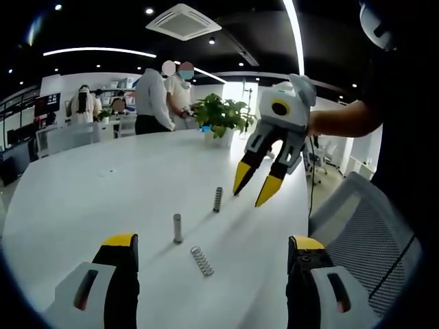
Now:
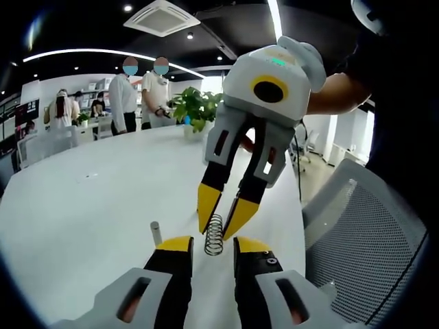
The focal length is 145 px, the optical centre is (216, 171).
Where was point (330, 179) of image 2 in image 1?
[336, 191]
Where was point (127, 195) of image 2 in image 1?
[150, 190]
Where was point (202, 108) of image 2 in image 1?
[223, 115]
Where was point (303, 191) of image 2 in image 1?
[315, 201]
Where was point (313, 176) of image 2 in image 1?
[328, 187]
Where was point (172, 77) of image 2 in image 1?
[194, 80]
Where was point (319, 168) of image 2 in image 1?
[335, 180]
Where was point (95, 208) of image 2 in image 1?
[119, 200]
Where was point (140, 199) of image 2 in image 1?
[163, 195]
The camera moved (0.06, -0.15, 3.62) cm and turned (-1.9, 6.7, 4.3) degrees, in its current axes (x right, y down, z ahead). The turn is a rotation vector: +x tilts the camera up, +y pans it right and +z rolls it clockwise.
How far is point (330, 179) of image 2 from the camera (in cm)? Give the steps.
In image 1: (336, 191)
Lens distortion: too large to triangulate
Depth by eye ≈ 24.7 cm
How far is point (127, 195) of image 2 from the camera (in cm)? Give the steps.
In image 1: (150, 190)
Lens distortion: too large to triangulate
Depth by eye ≈ 28.7 cm
